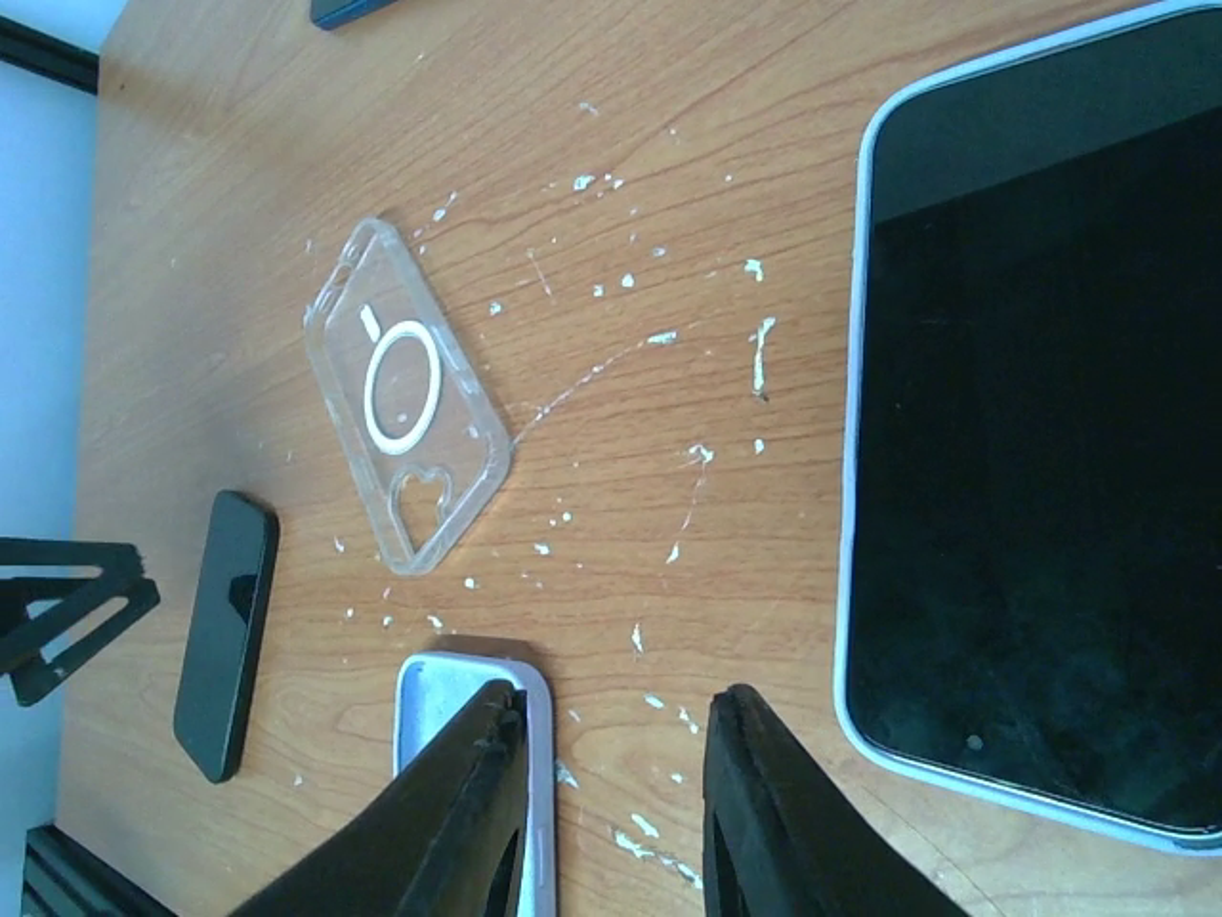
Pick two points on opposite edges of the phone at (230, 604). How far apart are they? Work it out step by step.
Actual size ~ 15.2 cm
Edge pixels: (201, 770), (250, 499)
Size in pixels = sqrt((250 - 201)**2 + (770 - 499)**2) = 275 px
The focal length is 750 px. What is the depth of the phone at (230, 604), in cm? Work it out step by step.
Distance = focal length * actual size / size in pixels = 750 * 15.2 / 275 = 41.5 cm
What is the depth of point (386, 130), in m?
0.340
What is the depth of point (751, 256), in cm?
20.5
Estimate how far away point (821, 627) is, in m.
0.183
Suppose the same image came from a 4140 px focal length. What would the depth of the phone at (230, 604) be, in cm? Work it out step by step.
Distance = focal length * actual size / size in pixels = 4140 * 15.2 / 275 = 228.8 cm
